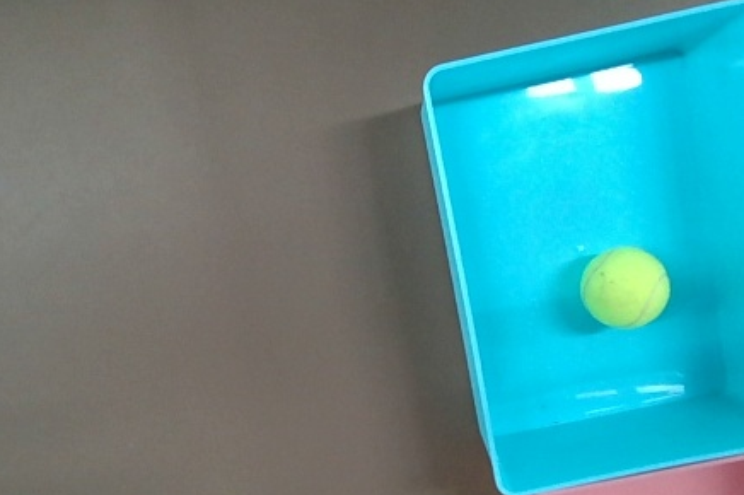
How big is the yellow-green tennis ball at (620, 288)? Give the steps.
Real span ≈ 6.6 cm
Edges: (581, 288), (669, 288)
Span in pixels = 669 − 581 = 88 px
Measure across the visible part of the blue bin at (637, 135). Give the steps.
Real span ≈ 31.7 cm
Edges: (592, 33), (672, 464)
Span in pixels = √((672 − 592)² + (464 − 33)²) = 438 px
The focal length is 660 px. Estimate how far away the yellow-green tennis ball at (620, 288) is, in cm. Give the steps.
Depth = focal length × real span / span in pixels = 660 × 6.6 / 88 = 49.5 cm
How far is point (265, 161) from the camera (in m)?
0.563
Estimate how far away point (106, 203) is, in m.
0.571
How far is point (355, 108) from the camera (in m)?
0.556
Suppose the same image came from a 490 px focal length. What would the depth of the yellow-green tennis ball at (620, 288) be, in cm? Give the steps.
Depth = focal length × real span / span in pixels = 490 × 6.6 / 88 = 36.8 cm
